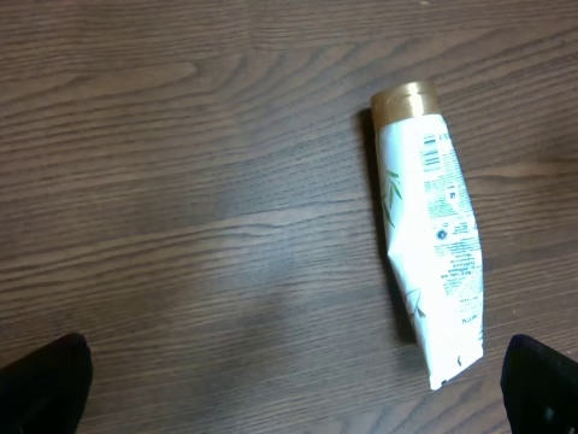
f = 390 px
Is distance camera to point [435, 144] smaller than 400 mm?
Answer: Yes
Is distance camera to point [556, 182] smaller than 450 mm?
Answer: Yes
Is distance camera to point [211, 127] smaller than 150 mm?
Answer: No
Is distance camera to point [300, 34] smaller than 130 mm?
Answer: No
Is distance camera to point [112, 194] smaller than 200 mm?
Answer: No
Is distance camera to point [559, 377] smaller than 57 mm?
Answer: No
